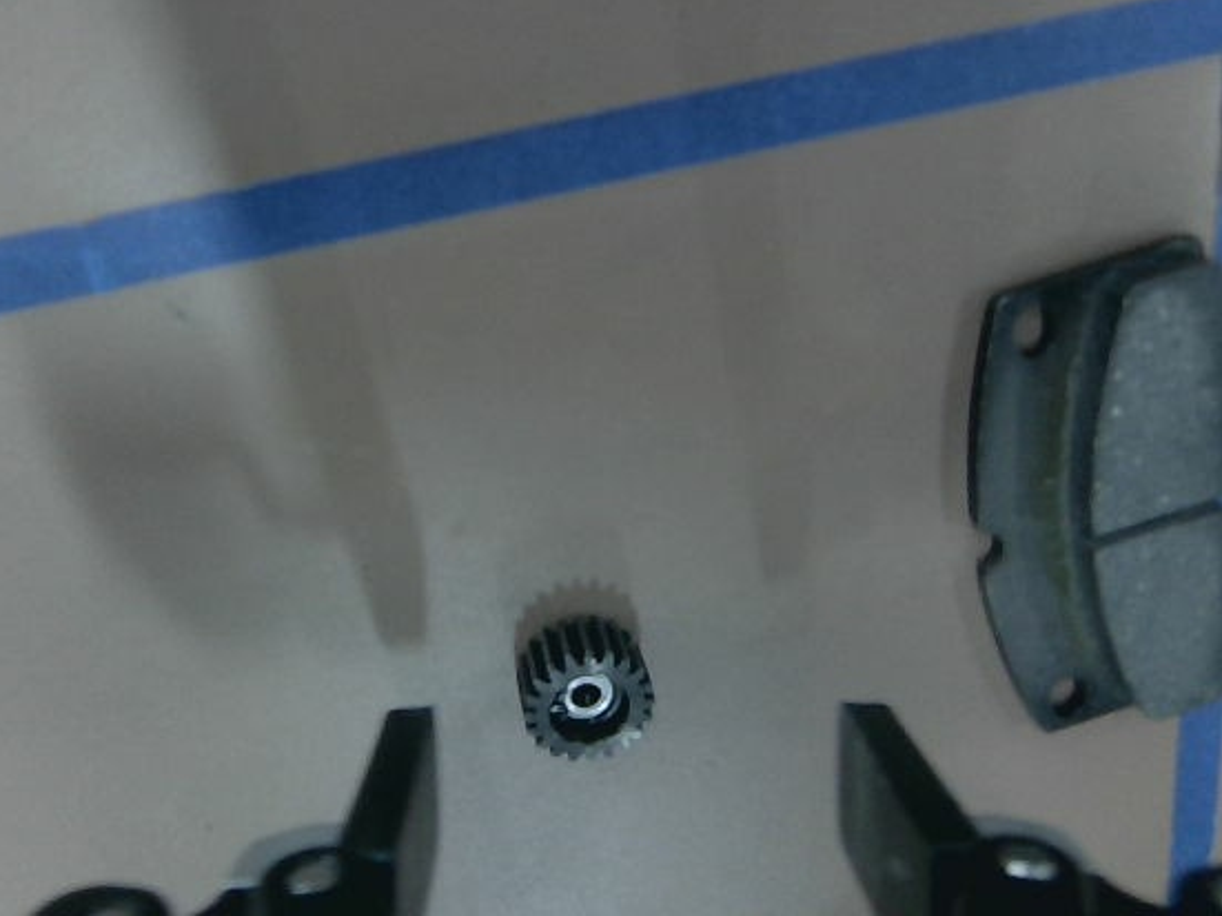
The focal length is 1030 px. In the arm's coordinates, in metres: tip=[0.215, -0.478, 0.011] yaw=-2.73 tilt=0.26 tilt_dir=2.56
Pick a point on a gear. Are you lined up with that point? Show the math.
Gear: at (586, 688)
Spot straight below the gripper: (623, 720)
Offset right in the picture ≈ -0.005 m
Offset up in the picture ≈ 0.003 m
Picture right, in the arm's axes = (cos(yaw), sin(yaw)) = (cos(-2.73), sin(-2.73)) = (-0.916, -0.400)
Picture up, in the arm's axes = (-sin(yaw), cos(yaw)) = (0.400, -0.916)
Move = offset right × picture right + offset up × picture up = -0.005 × (-0.916, -0.400) + 0.003 × (0.400, -0.916) = (0.006, -0.001) m
Goal = tip + move = (0.215, -0.478) + (0.006, -0.001) = (0.221, -0.479) m
Distance to move = √(0.006² + (-0.001)²) = 0.006 m
Lined up (within 0.02 m)? 0.006 < 0.02, so yes
